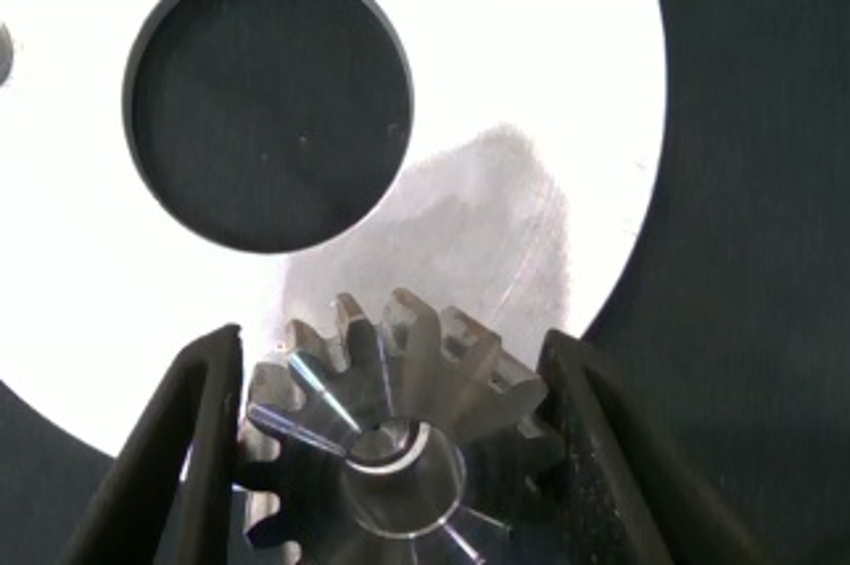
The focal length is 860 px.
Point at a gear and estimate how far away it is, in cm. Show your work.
Pixel: (397, 439)
Edge pixels: (252, 385), (505, 518)
Size in the image = √((505 - 252)² + (518 - 385)²) = 286 px
Actual size ≈ 3.6 cm
Depth = focal length · actual size / size in the image = 860 · 3.6 / 286 = 10.8 cm
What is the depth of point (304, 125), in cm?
15.3
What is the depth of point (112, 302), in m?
0.152
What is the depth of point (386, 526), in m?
0.110
